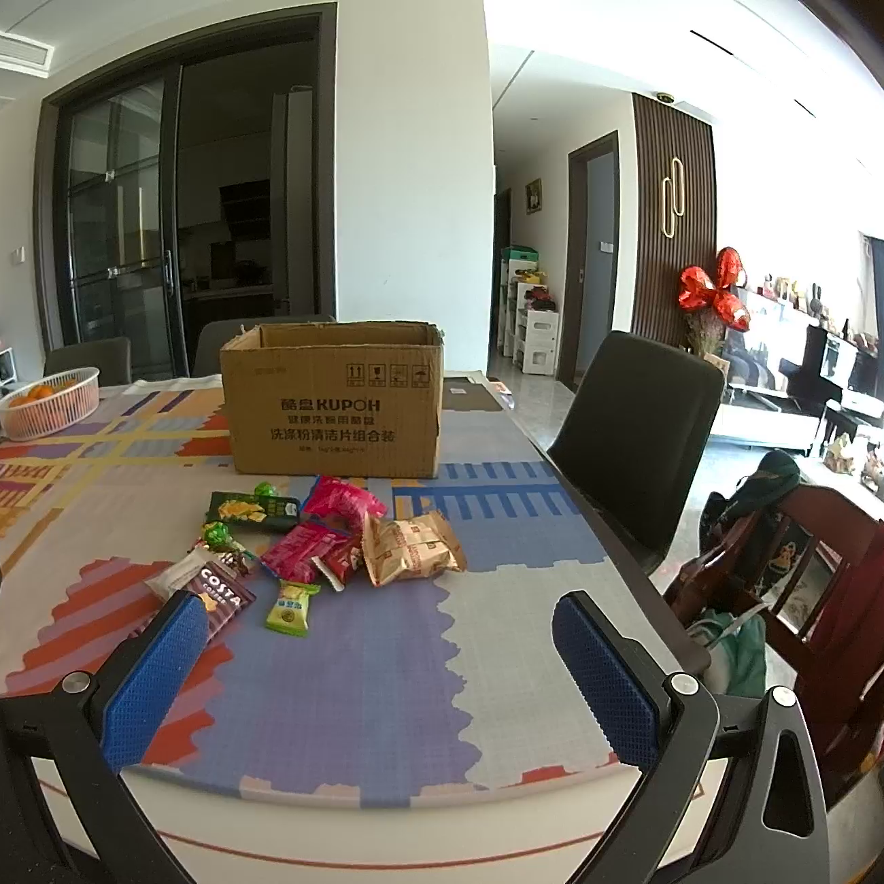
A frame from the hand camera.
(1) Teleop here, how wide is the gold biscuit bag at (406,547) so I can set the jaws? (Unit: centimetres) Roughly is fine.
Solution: 5 centimetres.
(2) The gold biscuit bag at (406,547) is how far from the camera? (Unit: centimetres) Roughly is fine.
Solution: 31 centimetres.
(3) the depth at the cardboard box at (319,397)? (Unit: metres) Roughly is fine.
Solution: 0.42 metres.
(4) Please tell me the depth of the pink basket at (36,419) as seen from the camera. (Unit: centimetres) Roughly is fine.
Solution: 58 centimetres.
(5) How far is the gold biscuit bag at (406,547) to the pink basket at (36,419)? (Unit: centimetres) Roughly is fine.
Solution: 73 centimetres.
